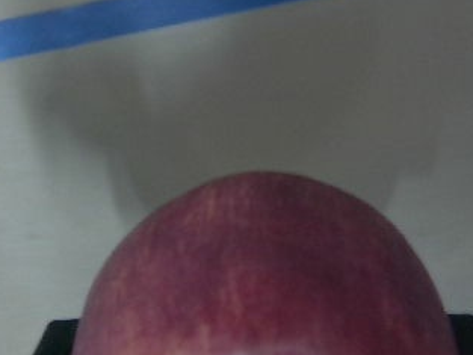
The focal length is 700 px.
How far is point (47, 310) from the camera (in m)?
0.197
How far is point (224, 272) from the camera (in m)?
0.122
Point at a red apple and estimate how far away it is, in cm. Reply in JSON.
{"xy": [268, 316], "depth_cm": 11.5}
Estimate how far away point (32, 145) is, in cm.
18.2
